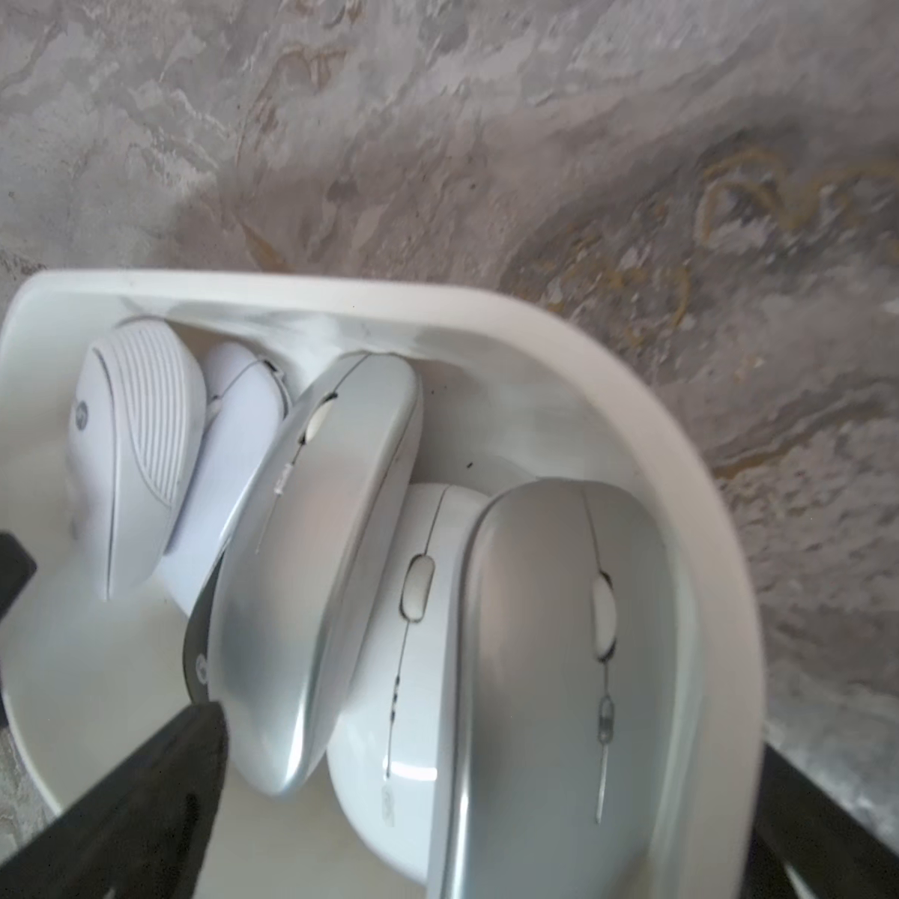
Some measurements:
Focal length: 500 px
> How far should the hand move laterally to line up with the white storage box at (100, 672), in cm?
left: 13.3 centimeters
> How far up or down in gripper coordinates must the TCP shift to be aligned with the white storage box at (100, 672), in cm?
down: 6.6 centimeters
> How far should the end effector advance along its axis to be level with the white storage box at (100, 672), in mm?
67 millimeters
